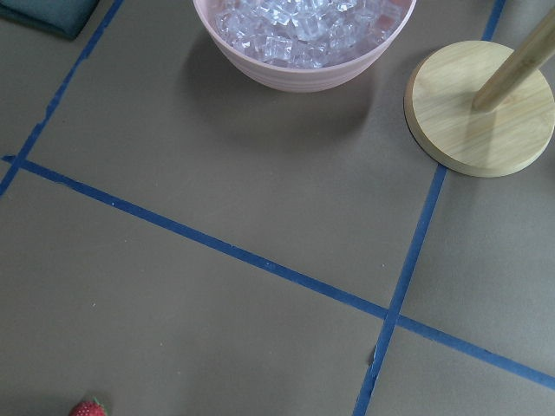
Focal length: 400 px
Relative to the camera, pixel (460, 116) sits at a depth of 39.9 centimetres.
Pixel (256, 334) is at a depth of 36.2 centimetres.
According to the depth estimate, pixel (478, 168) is 38.8 centimetres from the camera.
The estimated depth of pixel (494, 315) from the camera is 36.3 centimetres.
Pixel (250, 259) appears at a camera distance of 37.9 centimetres.
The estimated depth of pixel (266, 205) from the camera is 39.2 centimetres.
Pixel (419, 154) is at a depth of 40.3 centimetres.
